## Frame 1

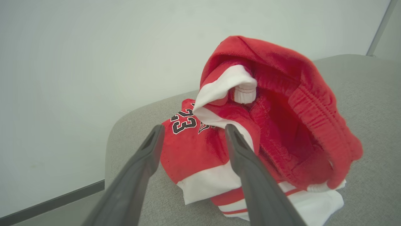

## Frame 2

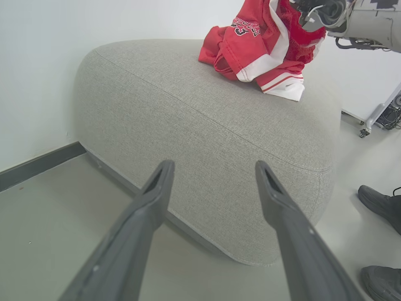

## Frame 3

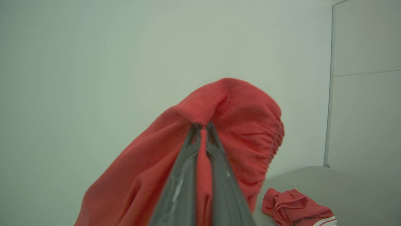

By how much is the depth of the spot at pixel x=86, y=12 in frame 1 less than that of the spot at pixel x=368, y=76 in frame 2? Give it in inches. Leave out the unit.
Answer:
38.6
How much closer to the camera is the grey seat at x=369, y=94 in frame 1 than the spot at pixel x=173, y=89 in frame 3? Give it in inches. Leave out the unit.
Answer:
11.6
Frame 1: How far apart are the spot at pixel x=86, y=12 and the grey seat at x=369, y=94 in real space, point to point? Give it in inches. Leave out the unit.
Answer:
23.9
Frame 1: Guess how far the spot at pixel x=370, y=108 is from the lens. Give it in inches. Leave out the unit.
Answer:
10.2
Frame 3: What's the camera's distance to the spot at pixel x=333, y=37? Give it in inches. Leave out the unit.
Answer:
35.2
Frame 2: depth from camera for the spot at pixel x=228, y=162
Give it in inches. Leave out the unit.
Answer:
12.4
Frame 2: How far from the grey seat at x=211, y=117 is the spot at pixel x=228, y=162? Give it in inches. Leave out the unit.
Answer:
3.1
